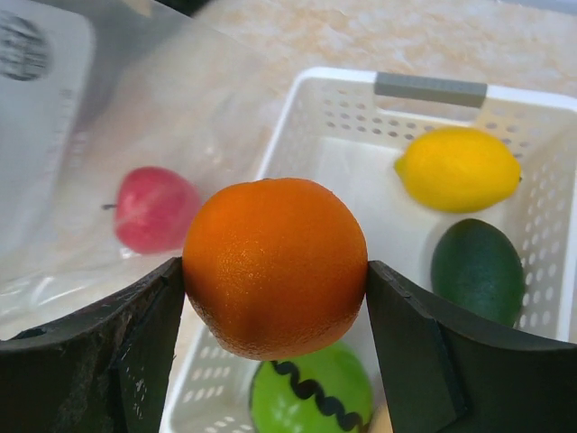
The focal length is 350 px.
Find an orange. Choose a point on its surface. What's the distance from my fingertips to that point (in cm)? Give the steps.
Where the fingertips would meet: at (279, 267), depth ≈ 14.9 cm
Orange: at (275, 259), depth ≈ 11.7 cm
Ahead = object depth − fingertip depth = 11.7 − 14.9 = -3.2 cm
Right of the fingertips ≈ -0.1 cm
Down from the fingertips ≈ -0.7 cm
Distance = √(ahead² + right² + down²) = √((-3.2)² + (-0.1)² + (-0.7)²) = 3.3 cm
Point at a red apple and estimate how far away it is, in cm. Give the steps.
Location: (159, 203)
Edges: (135, 251), (171, 172)
Span in the image = √((171 − 135)² + (251 − 172)²) = 87 px
Real span ≈ 7.7 cm
Depth = focal length × real span ÷ span in the image = 350 × 7.7 ÷ 87 = 31.0 cm
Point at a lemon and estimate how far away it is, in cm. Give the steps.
Location: (460, 170)
Edges: (457, 127), (457, 212)
Span in the image = 212 − 127 = 85 px
Real span ≈ 6.5 cm
Depth = focal length × real span ÷ span in the image = 350 × 6.5 ÷ 85 = 26.8 cm
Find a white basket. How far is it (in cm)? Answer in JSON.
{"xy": [337, 139], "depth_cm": 35.5}
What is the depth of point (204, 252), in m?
0.123
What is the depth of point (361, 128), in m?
0.326
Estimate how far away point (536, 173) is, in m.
0.277
